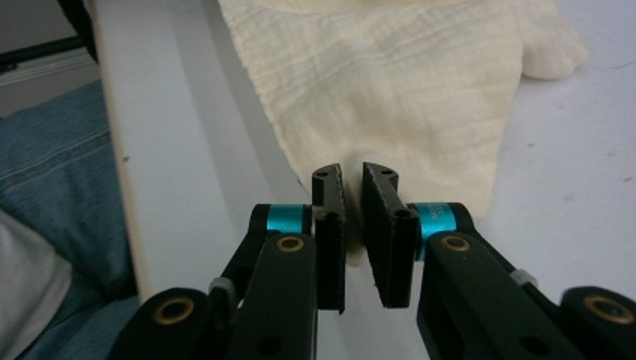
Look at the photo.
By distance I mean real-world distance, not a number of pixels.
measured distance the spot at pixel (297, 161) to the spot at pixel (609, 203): 0.146 m.
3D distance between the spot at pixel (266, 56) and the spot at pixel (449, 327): 0.172 m.
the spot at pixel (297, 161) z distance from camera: 0.157 m.
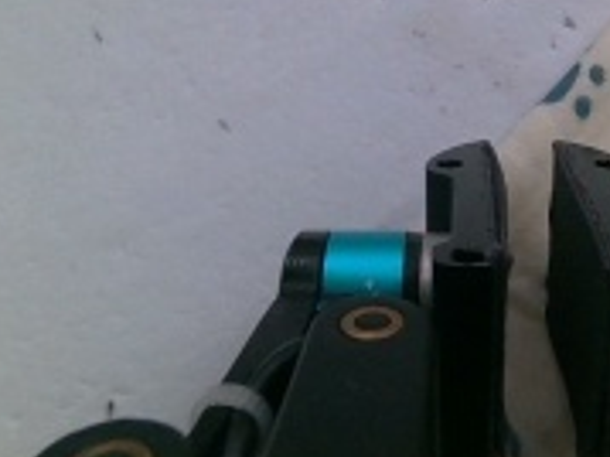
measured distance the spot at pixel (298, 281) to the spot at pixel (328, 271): 0.003 m.
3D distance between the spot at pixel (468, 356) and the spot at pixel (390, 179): 0.052 m.
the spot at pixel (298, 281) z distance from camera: 0.082 m.
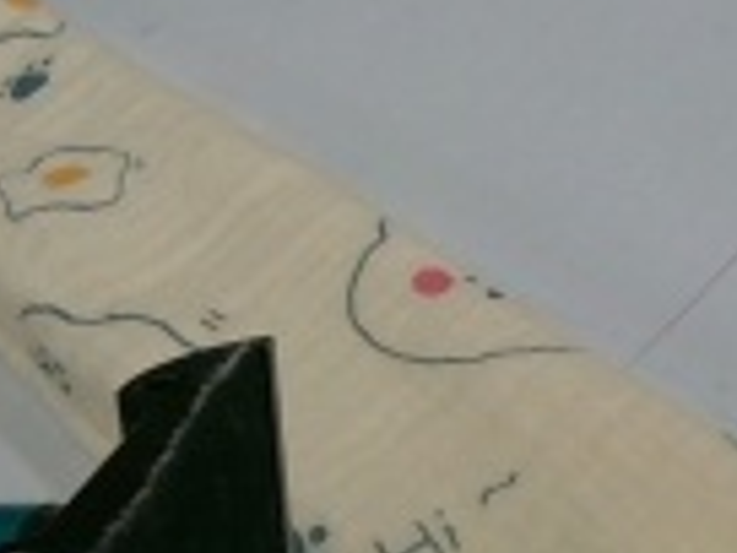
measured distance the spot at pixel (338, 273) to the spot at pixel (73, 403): 0.065 m.
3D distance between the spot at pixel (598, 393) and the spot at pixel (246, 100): 0.154 m.
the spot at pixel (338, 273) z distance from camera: 0.232 m.
